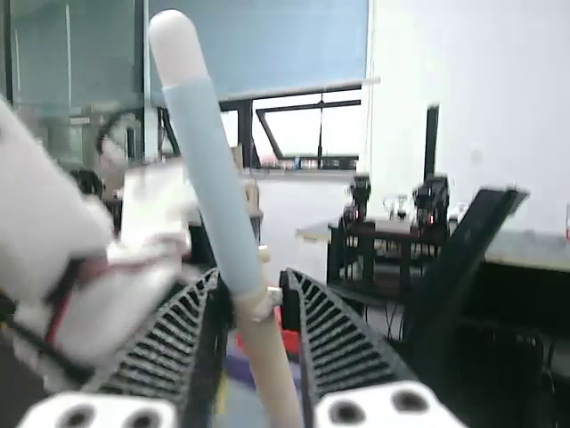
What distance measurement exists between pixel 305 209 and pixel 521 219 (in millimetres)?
983

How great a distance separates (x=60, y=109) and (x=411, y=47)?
2106 millimetres

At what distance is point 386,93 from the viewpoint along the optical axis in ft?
6.18

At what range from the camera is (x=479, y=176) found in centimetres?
171.1

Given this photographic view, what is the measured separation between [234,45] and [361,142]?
3.170ft

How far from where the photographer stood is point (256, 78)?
2245 mm

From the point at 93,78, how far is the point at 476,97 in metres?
2.20

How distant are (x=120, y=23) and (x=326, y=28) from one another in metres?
1.31

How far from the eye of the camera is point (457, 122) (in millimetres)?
1742

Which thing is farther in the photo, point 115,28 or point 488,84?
point 115,28

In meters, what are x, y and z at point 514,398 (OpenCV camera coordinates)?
(0.830, 0.667, 1.427)

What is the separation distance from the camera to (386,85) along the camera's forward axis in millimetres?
1882

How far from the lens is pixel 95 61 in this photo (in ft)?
8.30

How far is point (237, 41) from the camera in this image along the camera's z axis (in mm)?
2302

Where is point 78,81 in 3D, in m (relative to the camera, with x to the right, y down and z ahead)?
(-1.269, -0.808, 2.558)

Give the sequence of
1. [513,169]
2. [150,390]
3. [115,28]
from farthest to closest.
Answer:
[115,28], [513,169], [150,390]

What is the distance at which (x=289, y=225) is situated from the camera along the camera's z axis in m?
2.21

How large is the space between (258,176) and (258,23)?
2.731 feet

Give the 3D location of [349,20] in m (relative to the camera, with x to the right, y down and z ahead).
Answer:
(0.338, -0.917, 1.959)

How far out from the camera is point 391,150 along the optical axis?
1.89 metres

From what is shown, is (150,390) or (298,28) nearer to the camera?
(150,390)

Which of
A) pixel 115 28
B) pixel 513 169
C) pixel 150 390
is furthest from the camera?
pixel 115 28

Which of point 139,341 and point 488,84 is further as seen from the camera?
point 488,84
